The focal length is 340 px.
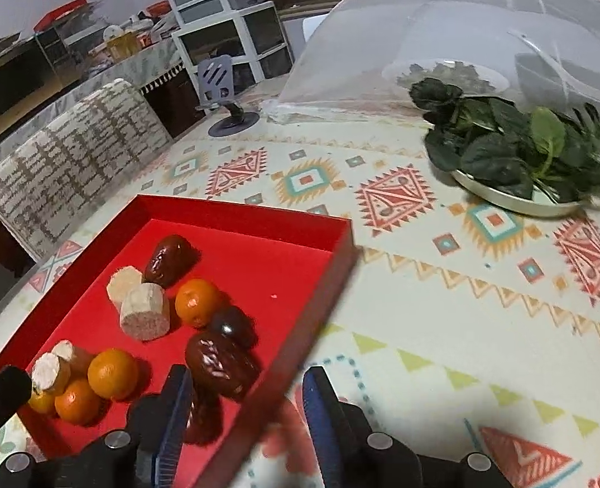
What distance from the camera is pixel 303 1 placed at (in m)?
1.314

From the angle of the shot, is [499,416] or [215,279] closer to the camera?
[499,416]

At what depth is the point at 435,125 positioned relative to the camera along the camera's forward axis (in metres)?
0.312

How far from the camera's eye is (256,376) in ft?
0.565

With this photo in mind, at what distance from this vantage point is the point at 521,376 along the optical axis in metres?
0.160

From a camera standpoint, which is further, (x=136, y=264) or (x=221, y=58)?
(x=221, y=58)

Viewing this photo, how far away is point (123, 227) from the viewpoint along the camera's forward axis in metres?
0.319

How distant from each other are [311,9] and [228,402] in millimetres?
1593

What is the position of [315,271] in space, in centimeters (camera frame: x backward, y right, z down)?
(-24.6, 1.1, 2.0)

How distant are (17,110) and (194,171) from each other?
1.051m

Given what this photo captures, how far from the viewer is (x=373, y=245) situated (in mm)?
258

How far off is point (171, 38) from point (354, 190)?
149.0 centimetres

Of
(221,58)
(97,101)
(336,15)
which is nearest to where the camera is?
(336,15)

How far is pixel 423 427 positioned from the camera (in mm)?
155

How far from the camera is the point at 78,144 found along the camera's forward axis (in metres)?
0.550

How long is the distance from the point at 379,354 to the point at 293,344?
0.053 meters

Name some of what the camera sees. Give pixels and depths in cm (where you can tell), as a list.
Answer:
- clear mesh food cover (502, 29)
- red tray (278, 230): 26.7 cm

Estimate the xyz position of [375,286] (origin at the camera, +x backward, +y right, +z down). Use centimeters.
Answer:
(-23.0, 5.2, 2.8)
